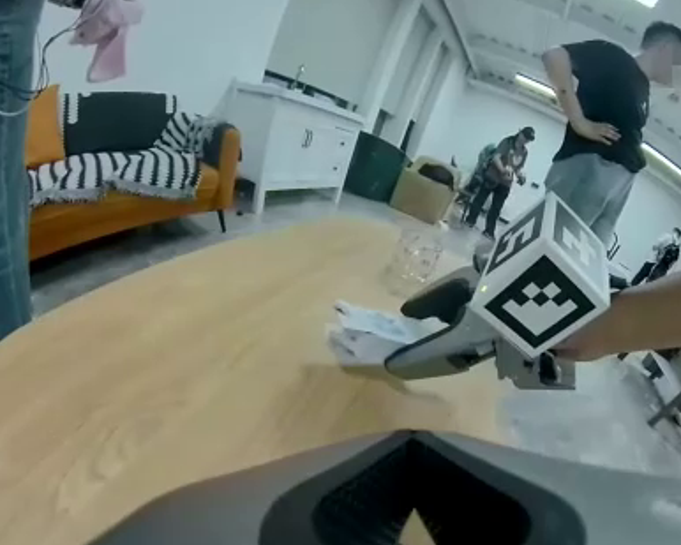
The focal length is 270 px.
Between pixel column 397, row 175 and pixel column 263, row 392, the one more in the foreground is pixel column 263, row 392.
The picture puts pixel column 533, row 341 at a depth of 14.2 centimetres.
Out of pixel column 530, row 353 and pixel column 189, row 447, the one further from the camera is pixel column 189, row 447.
